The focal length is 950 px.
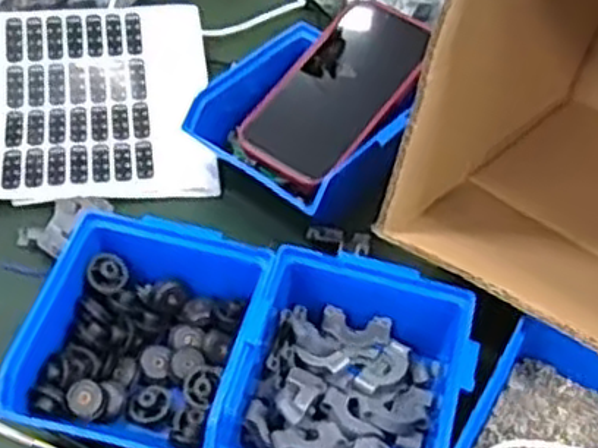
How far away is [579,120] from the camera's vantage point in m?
0.737

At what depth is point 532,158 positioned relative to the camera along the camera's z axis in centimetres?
69.6

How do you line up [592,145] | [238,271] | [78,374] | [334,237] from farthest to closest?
[592,145] → [334,237] → [238,271] → [78,374]

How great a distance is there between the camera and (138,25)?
759 mm

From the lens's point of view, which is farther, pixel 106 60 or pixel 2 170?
pixel 106 60

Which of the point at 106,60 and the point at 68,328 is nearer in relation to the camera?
the point at 68,328

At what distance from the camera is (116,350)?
1.801 ft

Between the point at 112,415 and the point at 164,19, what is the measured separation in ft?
1.172

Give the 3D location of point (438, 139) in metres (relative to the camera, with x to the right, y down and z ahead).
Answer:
(0.081, -0.049, 0.550)

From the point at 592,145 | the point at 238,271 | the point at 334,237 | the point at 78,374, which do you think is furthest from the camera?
the point at 592,145

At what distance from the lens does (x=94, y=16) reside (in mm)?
759

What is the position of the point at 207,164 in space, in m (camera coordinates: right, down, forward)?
(-0.065, -0.042, 0.677)

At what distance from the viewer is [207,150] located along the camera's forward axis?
68.0 centimetres

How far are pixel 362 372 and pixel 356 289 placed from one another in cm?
5.0

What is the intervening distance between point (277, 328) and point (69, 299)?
12.2 centimetres

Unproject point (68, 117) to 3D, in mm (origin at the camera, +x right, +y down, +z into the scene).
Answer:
(-171, -79, 704)

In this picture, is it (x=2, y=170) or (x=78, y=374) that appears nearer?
(x=78, y=374)

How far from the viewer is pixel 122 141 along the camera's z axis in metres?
0.689

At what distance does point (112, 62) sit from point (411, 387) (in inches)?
14.15

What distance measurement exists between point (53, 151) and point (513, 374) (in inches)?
13.98

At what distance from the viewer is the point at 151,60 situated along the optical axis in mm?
742

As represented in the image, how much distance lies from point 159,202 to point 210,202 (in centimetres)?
3.5

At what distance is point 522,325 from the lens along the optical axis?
1.726 feet
